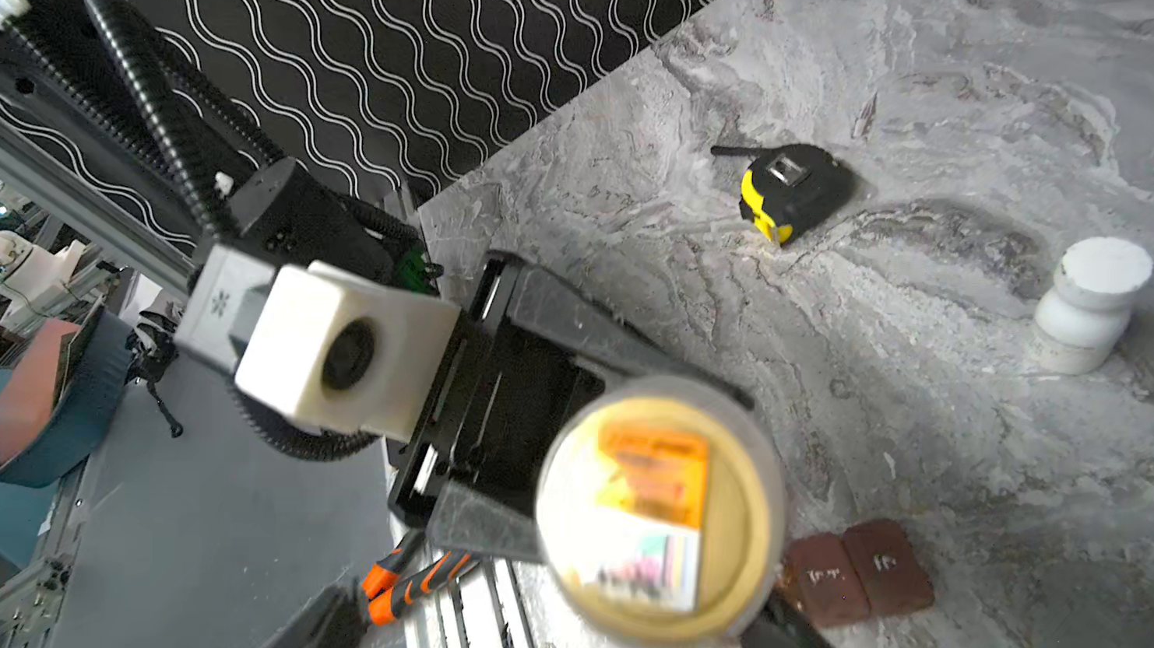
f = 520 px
> From the image, estimate how long the small white bottle really is. I need it in cm. No need to be exact.
7 cm
